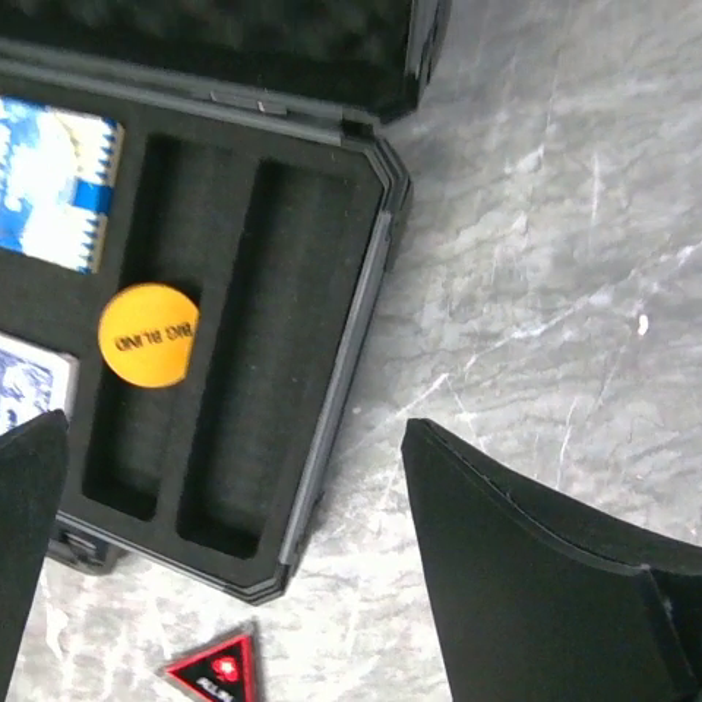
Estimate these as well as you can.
[INFO] the orange BIG BLIND button at 148,321 L/R of the jaws: Left
[INFO] the orange BIG BLIND button at 148,321 forward separation from fingertips along the gripper's pointing direction: 11.2 cm
